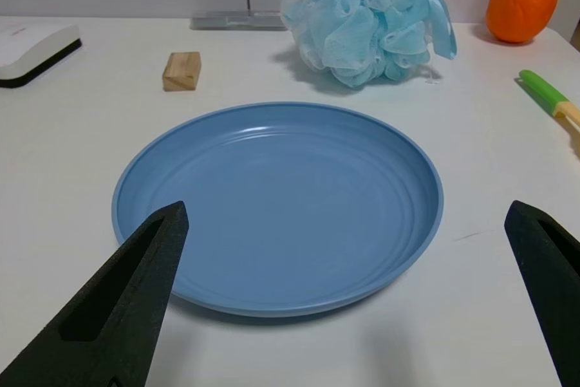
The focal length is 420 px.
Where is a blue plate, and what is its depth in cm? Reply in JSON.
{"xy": [307, 185], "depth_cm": 29.0}
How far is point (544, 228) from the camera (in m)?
0.10
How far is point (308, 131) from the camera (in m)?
0.33
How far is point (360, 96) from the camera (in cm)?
40.3
